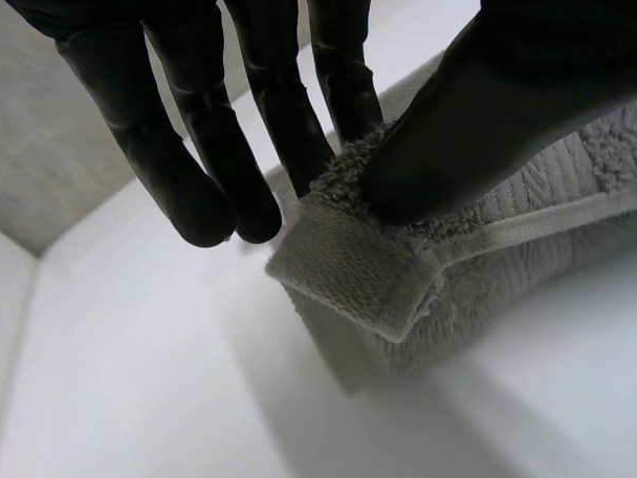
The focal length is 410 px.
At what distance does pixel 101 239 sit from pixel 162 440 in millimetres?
380

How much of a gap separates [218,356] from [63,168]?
1.677ft

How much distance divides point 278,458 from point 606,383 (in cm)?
14.6

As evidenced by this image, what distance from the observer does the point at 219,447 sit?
0.219m

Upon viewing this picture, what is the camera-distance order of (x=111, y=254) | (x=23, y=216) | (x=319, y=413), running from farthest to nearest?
(x=23, y=216) → (x=111, y=254) → (x=319, y=413)

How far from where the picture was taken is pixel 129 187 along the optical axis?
0.650 m

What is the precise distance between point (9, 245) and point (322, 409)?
23.54 inches

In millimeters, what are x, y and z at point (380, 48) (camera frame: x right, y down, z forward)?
(80, -244, 528)

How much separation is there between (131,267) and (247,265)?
18.0 centimetres

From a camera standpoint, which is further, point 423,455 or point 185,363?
point 185,363

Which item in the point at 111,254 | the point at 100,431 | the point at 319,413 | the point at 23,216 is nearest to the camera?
the point at 319,413

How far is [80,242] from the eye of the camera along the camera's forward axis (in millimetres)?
581

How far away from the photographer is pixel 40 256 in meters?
0.637

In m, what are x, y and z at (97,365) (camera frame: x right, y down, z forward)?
(-0.182, 0.105, 0.337)

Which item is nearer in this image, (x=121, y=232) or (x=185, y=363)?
(x=185, y=363)

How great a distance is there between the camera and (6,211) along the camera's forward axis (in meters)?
0.608

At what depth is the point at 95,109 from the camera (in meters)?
0.612

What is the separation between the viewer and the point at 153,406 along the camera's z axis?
26.8 centimetres

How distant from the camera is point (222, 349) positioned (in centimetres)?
27.1

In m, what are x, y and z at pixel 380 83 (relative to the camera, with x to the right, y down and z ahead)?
(0.069, -0.173, 0.459)

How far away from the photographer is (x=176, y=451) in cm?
23.2

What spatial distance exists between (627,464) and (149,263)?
0.397m

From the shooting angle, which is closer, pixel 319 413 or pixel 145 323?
pixel 319 413
